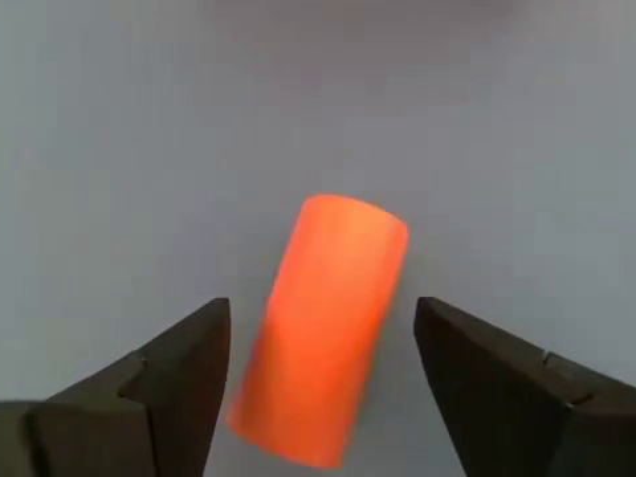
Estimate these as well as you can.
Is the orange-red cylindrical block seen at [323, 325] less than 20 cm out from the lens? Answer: Yes.
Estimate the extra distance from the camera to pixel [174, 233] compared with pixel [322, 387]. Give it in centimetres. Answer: Approximately 4.4 cm.
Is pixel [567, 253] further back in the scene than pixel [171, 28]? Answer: No.
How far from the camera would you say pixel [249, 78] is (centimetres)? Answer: It's 15.3 cm away.
